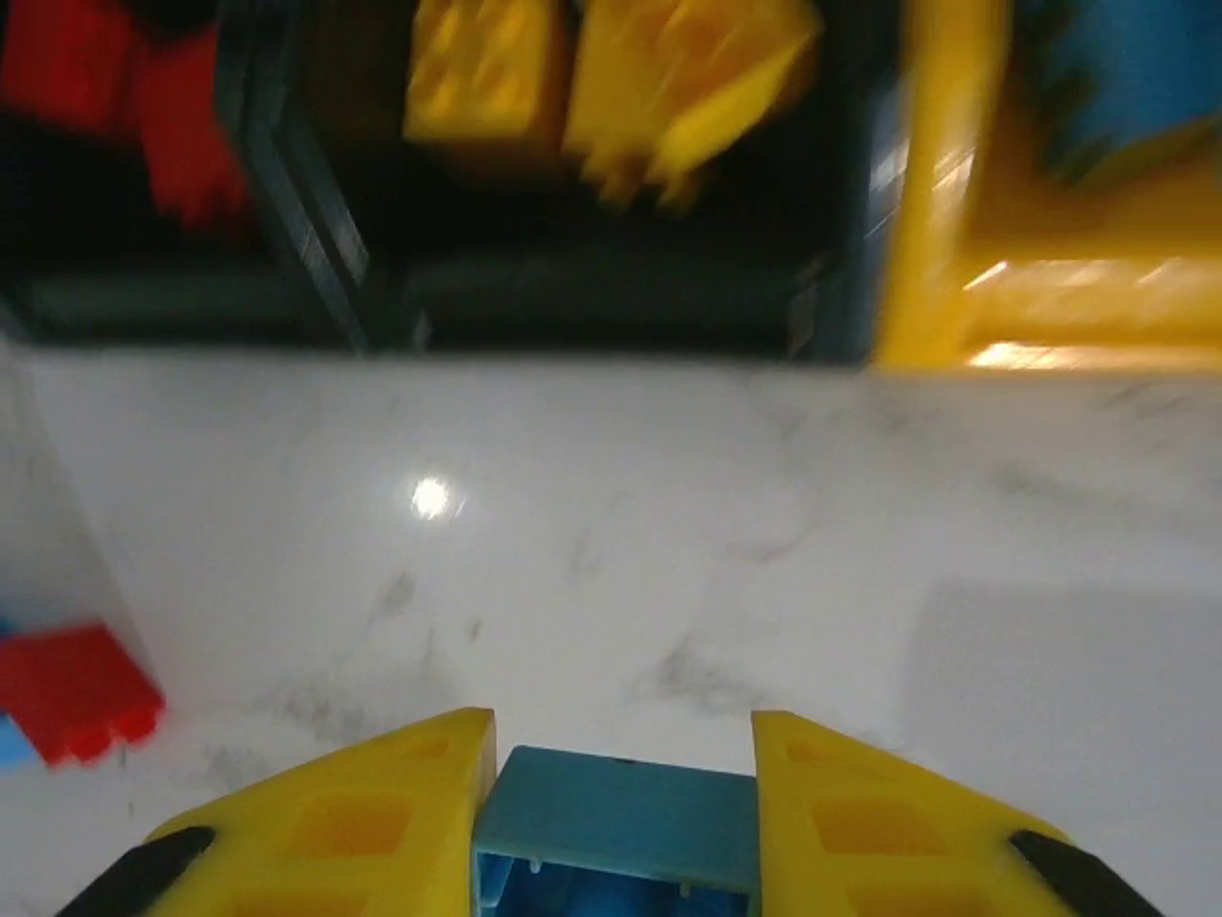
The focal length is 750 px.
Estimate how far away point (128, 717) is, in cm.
22.9
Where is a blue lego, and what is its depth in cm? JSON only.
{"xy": [583, 835], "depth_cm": 7.5}
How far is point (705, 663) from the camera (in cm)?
19.8
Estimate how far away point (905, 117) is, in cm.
12.0
